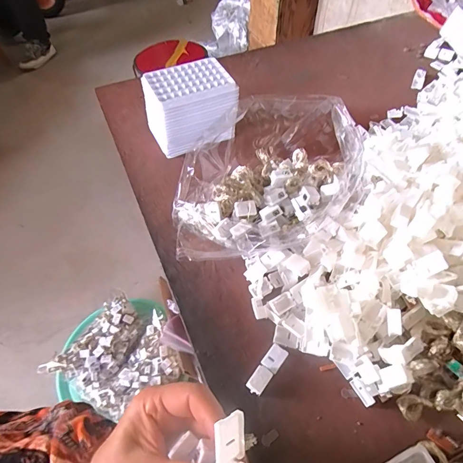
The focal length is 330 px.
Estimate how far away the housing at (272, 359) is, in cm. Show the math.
Edges: (282, 348), (267, 368)
Real span ~ 2.8 cm
Span in the image = sqrt((282 - 267)**2 + (368 - 348)**2) = 25 px
Depth = focal length * real span / span in the image = 330 * 2.8 / 25 = 37.0 cm
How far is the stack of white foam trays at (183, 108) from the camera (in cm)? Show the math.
Edges: (146, 119), (239, 96)
Real span ~ 15.6 cm
Span in the image = sqrt((239 - 146)**2 + (119 - 96)**2) = 96 px
Depth = focal length * real span / span in the image = 330 * 15.6 / 96 = 53.6 cm
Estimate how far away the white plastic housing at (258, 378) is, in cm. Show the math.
Edges: (267, 368), (251, 392)
Real span ~ 3.1 cm
Span in the image = sqrt((267 - 251)**2 + (392 - 368)**2) = 29 px
Depth = focal length * real span / span in the image = 330 * 3.1 / 29 = 35.3 cm
